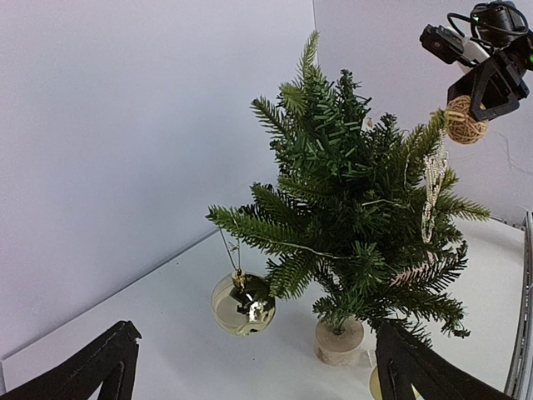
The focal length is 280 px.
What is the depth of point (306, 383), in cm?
35.2
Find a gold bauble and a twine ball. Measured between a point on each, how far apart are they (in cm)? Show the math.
Gold bauble: at (243, 303), depth ≈ 22.1 cm
Twine ball: at (465, 131), depth ≈ 24.9 cm
Difference in the image plane ≈ 28.6 cm
Depth difference = 24.9 - 22.1 = 2.8 cm
Total distance = √(difference in the image plane² + depth difference²) = √(28.6² + 2.8²) = 28.7 cm
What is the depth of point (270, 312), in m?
0.225
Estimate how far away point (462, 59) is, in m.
0.269
